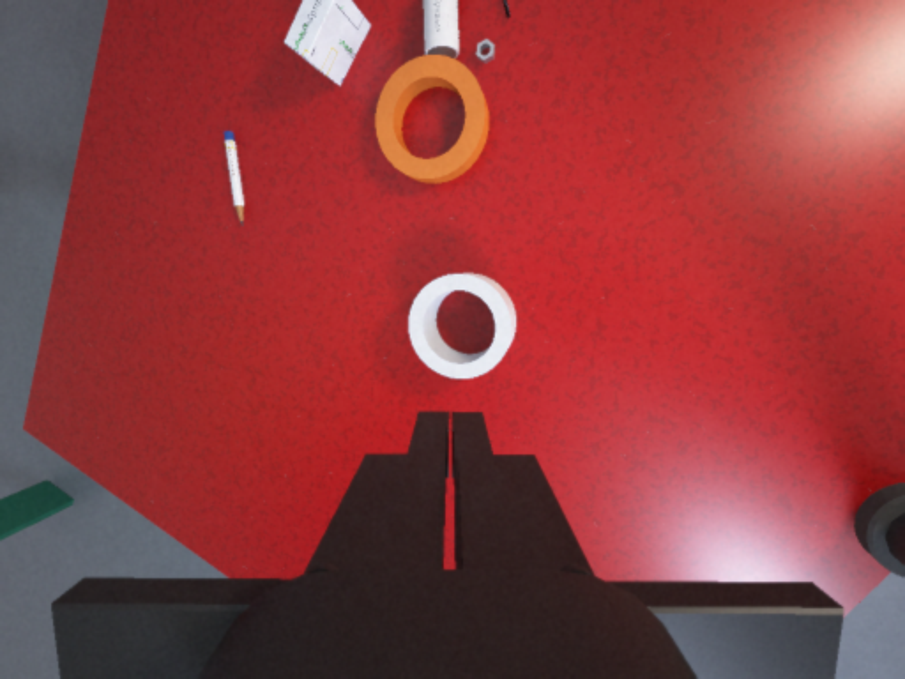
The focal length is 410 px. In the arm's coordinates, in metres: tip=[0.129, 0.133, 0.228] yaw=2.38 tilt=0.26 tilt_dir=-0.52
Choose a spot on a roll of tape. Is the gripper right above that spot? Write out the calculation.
Roll of tape: at (435, 343)
Where the gripper would land: (520, 323)
Gap right in the image ≈ -0.088 m
Gap up in the image ≈ -0.023 m
Image right, in the arm's axes = (cos(yaw), sin(yaw)) = (cos(2.38), sin(2.38)) = (-0.724, 0.690)
Image up, in the arm's axes = (-sin(yaw), cos(yaw)) = (-0.690, -0.724)
Move = gap right × image right + gap up × image up = -0.088 × (-0.724, 0.690) + (-0.023) × (-0.690, -0.724) = (0.080, -0.044) m
Target = tip + move = (0.129, 0.133) + (0.080, -0.044) = (0.209, 0.089) m
Length of the move = √(0.080² + (-0.044)²) = 0.091 m
Lined up (within 0.02 m)? 0.091 ≥ 0.02, so no
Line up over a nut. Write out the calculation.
Nut: at (479, 50)
Where the gripper would land: (520, 323)
Gap right in the image ≈ -0.051 m
Gap up in the image ≈ 0.269 m
Image right, in the arm's axes = (cos(yaw), sin(yaw)) = (cos(2.38), sin(2.38)) = (-0.724, 0.690)
Image up, in the arm's axes = (-sin(yaw), cos(yaw)) = (-0.690, -0.724)
Move = gap right × image right + gap up × image up = -0.051 × (-0.724, 0.690) + 0.269 × (-0.690, -0.724) = (-0.149, -0.230) m
Target = tip + move = (0.129, 0.133) + (-0.149, -0.230) = (-0.020, -0.097) m
Length of the move = √((-0.149)² + (-0.230)²) = 0.274 m
Lined up to begin with (within 0.02 m)? 0.274 ≥ 0.02, so no
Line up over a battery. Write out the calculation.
Battery: at (441, 27)
Where the gripper would land: (520, 323)
Gap right in the image ≈ -0.083 m
Gap up in the image ≈ 0.280 m
Image right, in the arm's axes = (cos(yaw), sin(yaw)) = (cos(2.38), sin(2.38)) = (-0.724, 0.690)
Image up, in the arm's axes = (-sin(yaw), cos(yaw)) = (-0.690, -0.724)
Move = gap right × image right + gap up × image up = -0.083 × (-0.724, 0.690) + 0.280 × (-0.690, -0.724) = (-0.133, -0.260) m
Target = tip + move = (0.129, 0.133) + (-0.133, -0.260) = (-0.004, -0.127) m
Length of the move = √((-0.133)² + (-0.260)²) = 0.292 m
Lined up to begin with (within 0.02 m)? 0.292 ≥ 0.02, so no
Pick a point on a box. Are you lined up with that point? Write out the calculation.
Box: at (327, 36)
Where the gripper would land: (520, 323)
Gap right in the image ≈ -0.191 m
Gap up in the image ≈ 0.276 m
Image right, in the arm's axes = (cos(yaw), sin(yaw)) = (cos(2.38), sin(2.38)) = (-0.724, 0.690)
Image up, in the arm's axes = (-sin(yaw), cos(yaw)) = (-0.690, -0.724)
Move = gap right × image right + gap up × image up = -0.191 × (-0.724, 0.690) + 0.276 × (-0.690, -0.724) = (-0.052, -0.332) m
Target = tip + move = (0.129, 0.133) + (-0.052, -0.332) = (0.077, -0.199) m
Length of the move = √((-0.052)² + (-0.332)²) = 0.336 m
Lined up (within 0.02 m)? 0.336 ≥ 0.02, so no
